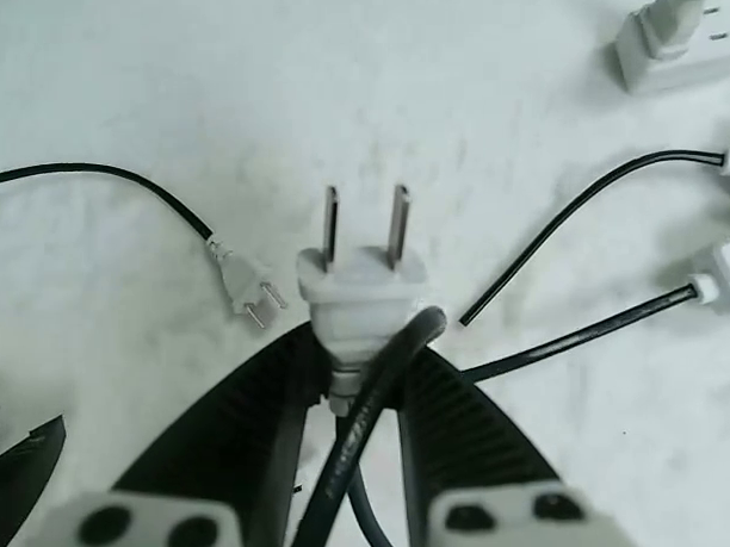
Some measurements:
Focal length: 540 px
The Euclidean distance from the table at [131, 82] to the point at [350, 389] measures 24.8 cm.
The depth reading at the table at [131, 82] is 29.6 cm.
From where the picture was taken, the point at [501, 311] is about 23.5 cm away.
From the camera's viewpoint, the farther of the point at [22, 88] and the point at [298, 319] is the point at [22, 88].
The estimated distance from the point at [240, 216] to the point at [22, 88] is 16.5 cm.
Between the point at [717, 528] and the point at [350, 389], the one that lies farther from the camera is the point at [717, 528].
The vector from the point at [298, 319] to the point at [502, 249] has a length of 9.7 cm.
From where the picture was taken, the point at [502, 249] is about 23.9 cm away.
